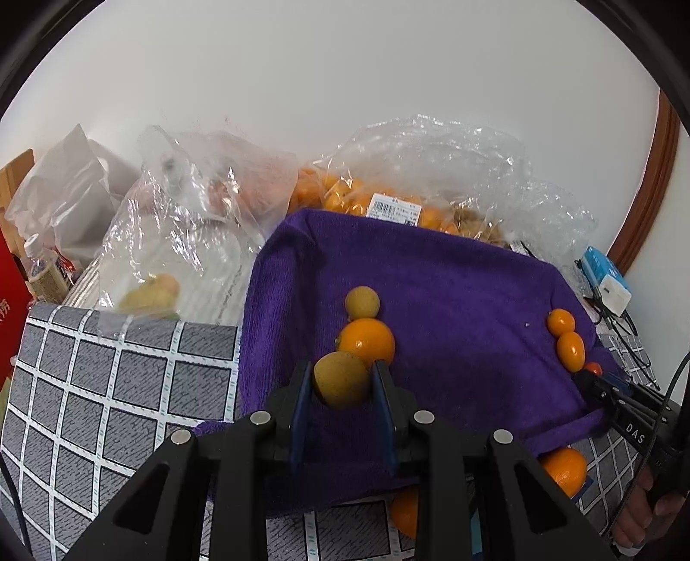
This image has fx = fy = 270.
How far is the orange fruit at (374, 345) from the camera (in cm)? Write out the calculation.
Actual size ~ 3.3 cm
Edges: (345, 327), (393, 356)
Apparent size = sqrt((393 - 345)**2 + (356 - 327)**2) = 56 px
Depth = focal length * actual size / apparent size = 270 * 3.3 / 56 = 15.9 cm
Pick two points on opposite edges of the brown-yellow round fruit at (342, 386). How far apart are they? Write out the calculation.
Actual size ~ 2.5 cm
Edges: (334, 352), (348, 408)
Apparent size = sqrt((348 - 334)**2 + (408 - 352)**2) = 58 px
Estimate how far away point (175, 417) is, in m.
0.117
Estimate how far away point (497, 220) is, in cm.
29.0
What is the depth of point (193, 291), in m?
0.184
